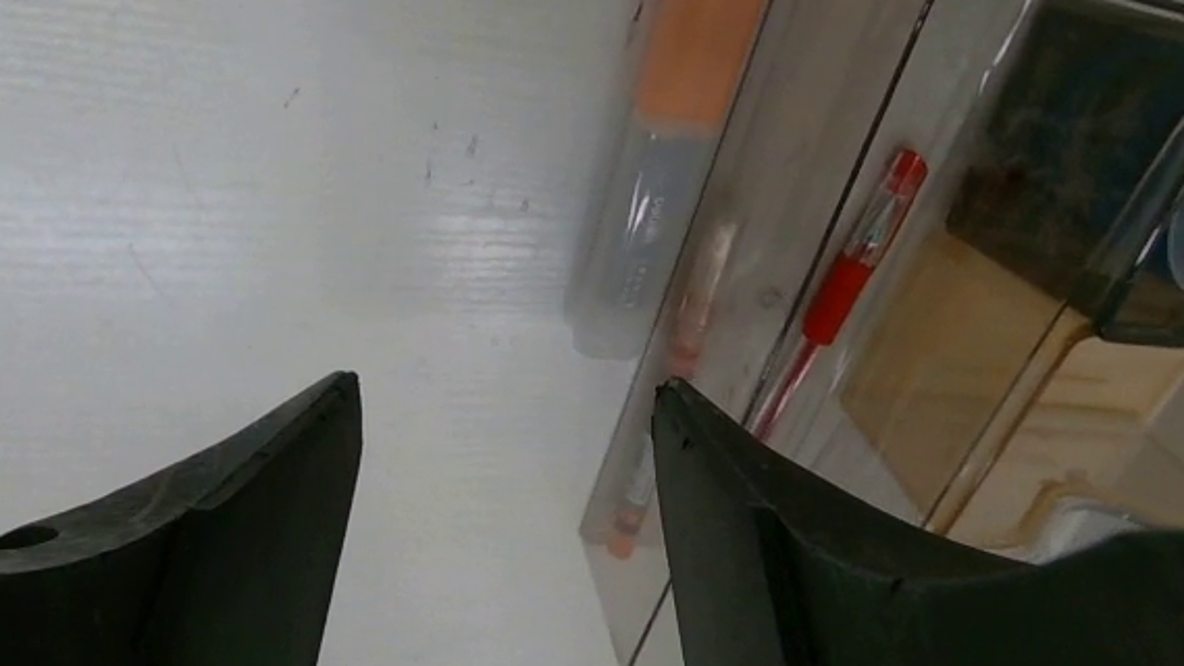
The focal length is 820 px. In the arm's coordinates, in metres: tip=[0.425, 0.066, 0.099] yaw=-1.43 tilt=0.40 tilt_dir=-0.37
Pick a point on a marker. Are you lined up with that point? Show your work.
Marker: pixel (668, 140)
Going straight down, the gripper lands at: (453, 207)
Error right in the picture ≈ 0.059 m
Error up in the picture ≈ 0.016 m
Picture right, in the arm's axes = (cos(yaw), sin(yaw)) = (cos(-1.43), sin(-1.43)) = (0.140, -0.990)
Picture up, in the arm's axes = (-sin(yaw), cos(yaw)) = (0.990, 0.140)
Move = error right × picture right + error up × picture up = 0.059 × (0.140, -0.990) + 0.016 × (0.990, 0.140) = (0.024, -0.056) m
New position = tip + move = (0.425, 0.066) + (0.024, -0.056) = (0.449, 0.010) m
Length of the move = √(0.024² + (-0.056)²) = 0.061 m
Lined up (within 0.02 m)? 0.061 ≥ 0.02, so no
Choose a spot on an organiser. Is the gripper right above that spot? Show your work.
Organiser: pixel (800, 192)
Going straight down, the gripper lands at: (453, 207)
Error right in the picture ≈ 0.103 m
Error up in the picture ≈ -0.005 m
Picture right, in the arm's axes = (cos(yaw), sin(yaw)) = (cos(-1.43), sin(-1.43)) = (0.140, -0.990)
Picture up, in the arm's axes = (-sin(yaw), cos(yaw)) = (0.990, 0.140)
Move = error right × picture right + error up × picture up = 0.103 × (0.140, -0.990) + (-0.005) × (0.990, 0.140) = (0.009, -0.103) m
New position = tip + move = (0.425, 0.066) + (0.009, -0.103) = (0.434, -0.037) m
Length of the move = √(0.009² + (-0.103)²) = 0.103 m
Lined up (within 0.02 m)? 0.103 ≥ 0.02, so no
